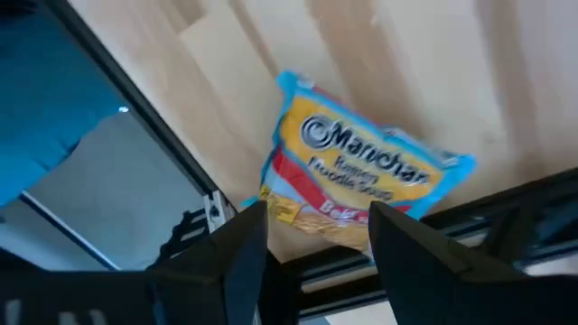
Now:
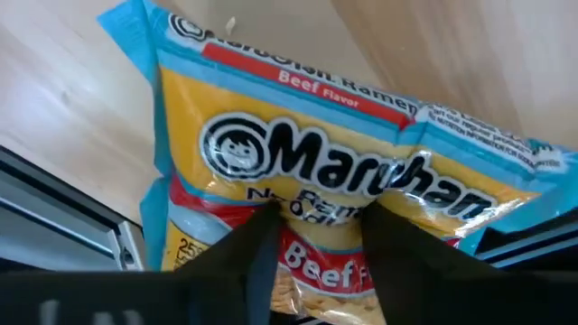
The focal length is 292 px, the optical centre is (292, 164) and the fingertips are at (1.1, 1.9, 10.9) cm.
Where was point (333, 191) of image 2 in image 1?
[352, 157]
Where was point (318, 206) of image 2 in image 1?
[343, 167]
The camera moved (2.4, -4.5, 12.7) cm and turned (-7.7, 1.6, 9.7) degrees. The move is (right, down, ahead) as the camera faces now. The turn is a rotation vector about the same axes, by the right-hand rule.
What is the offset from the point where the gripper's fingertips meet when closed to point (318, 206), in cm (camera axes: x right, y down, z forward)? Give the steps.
Same point in image 1: (343, 167)
Lens distortion: small
With the camera's turn undone = (343, 167) rotated by (7.7, -1.6, -9.7) degrees = (332, 120)
Shift in y = 120 - 206 = -86 px
Pixels from centre = 120 - 164 = -44 px
Depth = (focal length * move down - pixels from centre * move ahead) / shift = (292 * (-4.5) - (-44) * 12.7) / (-86) = (-1314 - (-558.8)) / (-86) = -755.2 / (-86) = 8.8 cm
Right of the camera = (x - centre x) * depth / focal length = (318 - 292) * 8.8 / 292 = 0.8 cm
Down from the camera = (y - centre y) * depth / focal length = (206 - 164) * 8.8 / 292 = 1.3 cm
Offset = (right, down, depth) - fingertips = (0.8, 1.3, 8.8) - (1.1, 1.9, 10.9) = (-0.3, -0.6, -2.1) cm
Is that point where the fingertips would close? maybe
